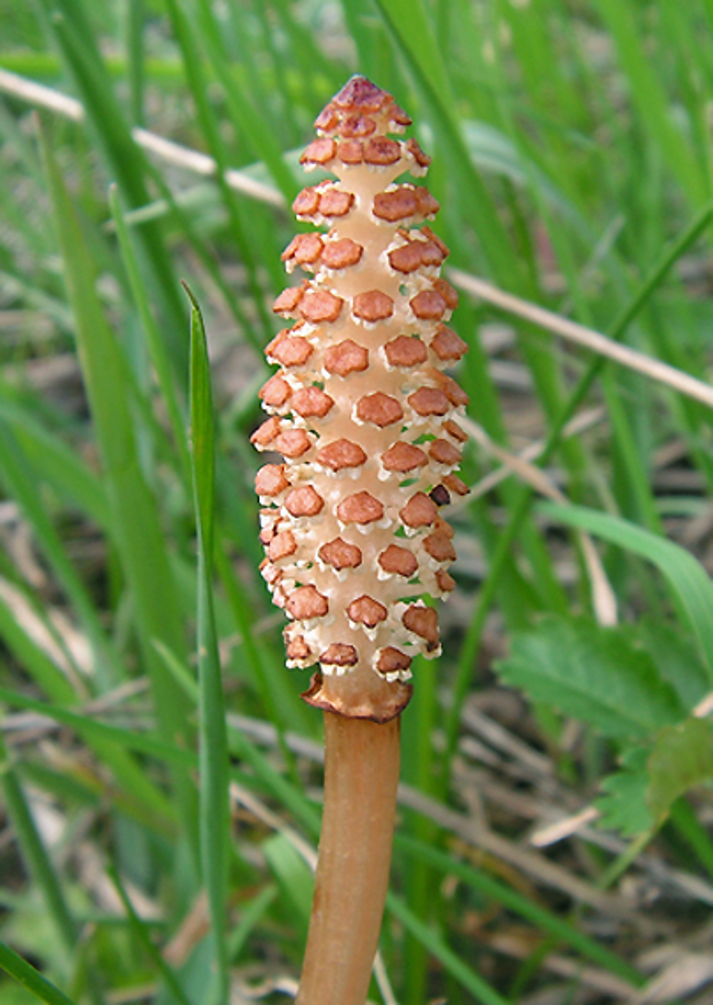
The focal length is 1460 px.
**Estimate the distance that separates the curved grass blade located at (126, 485) and the dry grass blade located at (553, 492).**
Around 2.7 centimeters, point to point.

**In this picture, how far from the camera is the dry grass blade located at (553, 492)?**
Around 9.4 centimeters.

